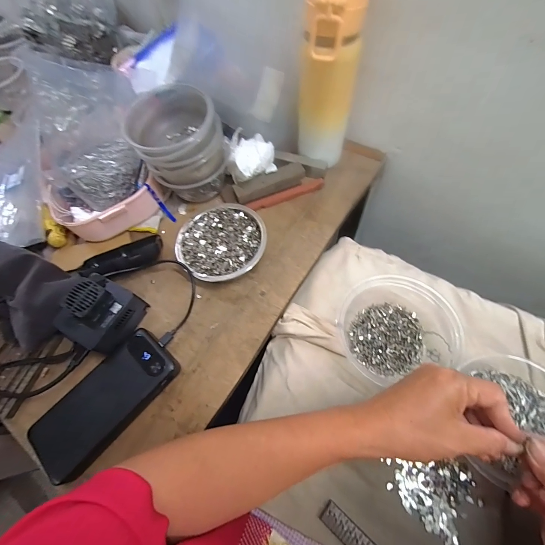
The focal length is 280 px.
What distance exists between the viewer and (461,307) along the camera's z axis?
0.373 metres

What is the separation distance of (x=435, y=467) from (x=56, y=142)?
0.629 metres

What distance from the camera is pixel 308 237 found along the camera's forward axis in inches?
16.14

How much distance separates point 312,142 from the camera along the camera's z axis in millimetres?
432

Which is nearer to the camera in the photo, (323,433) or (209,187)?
(323,433)

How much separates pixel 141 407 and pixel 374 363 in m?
0.278

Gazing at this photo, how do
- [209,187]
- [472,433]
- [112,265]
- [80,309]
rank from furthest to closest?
[209,187]
[112,265]
[80,309]
[472,433]

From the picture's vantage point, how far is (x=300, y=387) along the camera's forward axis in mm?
345

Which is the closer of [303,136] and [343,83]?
[343,83]

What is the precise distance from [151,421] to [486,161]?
22.36 inches

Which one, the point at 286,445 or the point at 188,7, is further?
the point at 188,7

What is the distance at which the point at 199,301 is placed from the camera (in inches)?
14.91

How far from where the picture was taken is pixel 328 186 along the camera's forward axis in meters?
0.450

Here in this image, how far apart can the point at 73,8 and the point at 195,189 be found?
388 mm

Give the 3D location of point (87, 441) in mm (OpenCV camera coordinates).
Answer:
(-193, 176, 294)

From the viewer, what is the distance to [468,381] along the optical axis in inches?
8.35

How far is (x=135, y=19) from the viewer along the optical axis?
1.615 ft

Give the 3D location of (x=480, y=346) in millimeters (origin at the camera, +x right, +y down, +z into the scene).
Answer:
(261, 94, 354)

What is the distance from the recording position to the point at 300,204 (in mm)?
439

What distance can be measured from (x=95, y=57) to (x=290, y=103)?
390 mm

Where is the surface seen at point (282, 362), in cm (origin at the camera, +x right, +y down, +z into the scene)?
(1.3, 11.7, 36.4)

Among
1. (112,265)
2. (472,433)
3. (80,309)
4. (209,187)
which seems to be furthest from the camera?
(209,187)

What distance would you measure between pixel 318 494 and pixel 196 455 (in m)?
0.149
